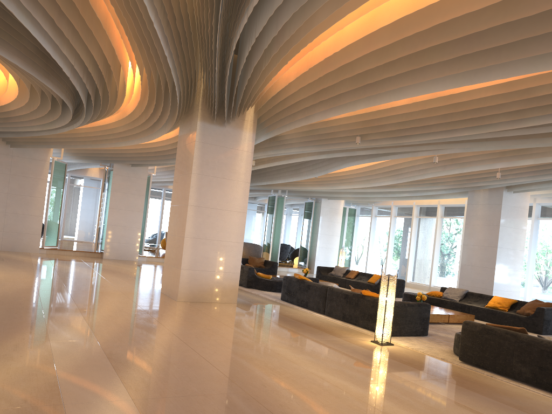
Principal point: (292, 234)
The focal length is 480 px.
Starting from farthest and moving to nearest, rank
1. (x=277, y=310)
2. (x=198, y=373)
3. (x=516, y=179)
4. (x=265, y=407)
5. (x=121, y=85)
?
(x=516, y=179) → (x=121, y=85) → (x=277, y=310) → (x=198, y=373) → (x=265, y=407)

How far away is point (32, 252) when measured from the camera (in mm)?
16669

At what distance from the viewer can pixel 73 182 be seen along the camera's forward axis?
78.6 feet

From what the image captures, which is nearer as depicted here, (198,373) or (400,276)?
(198,373)

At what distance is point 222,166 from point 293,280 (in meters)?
2.96

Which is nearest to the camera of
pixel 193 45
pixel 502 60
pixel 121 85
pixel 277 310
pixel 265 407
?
pixel 265 407

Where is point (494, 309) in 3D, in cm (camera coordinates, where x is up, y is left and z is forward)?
(-178, -481, 1142)

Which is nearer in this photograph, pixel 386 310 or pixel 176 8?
pixel 176 8

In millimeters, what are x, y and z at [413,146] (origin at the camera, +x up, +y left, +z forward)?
(1792, -2450, 9709)

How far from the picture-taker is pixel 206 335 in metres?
6.49

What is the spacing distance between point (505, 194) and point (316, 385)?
440 inches

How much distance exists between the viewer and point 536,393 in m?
5.37

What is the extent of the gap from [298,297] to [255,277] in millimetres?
2682

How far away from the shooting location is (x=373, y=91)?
22.2 ft

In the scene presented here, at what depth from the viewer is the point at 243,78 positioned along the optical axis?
777 cm

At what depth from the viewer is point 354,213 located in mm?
23717

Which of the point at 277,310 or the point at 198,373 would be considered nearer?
the point at 198,373

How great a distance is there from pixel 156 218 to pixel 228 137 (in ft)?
57.7

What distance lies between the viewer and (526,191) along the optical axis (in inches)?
531

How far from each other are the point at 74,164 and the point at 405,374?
19.3m

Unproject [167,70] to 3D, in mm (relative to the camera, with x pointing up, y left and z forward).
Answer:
(2419, 1842, 7064)

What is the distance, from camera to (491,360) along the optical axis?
6053 millimetres

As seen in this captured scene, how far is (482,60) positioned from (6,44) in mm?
6207
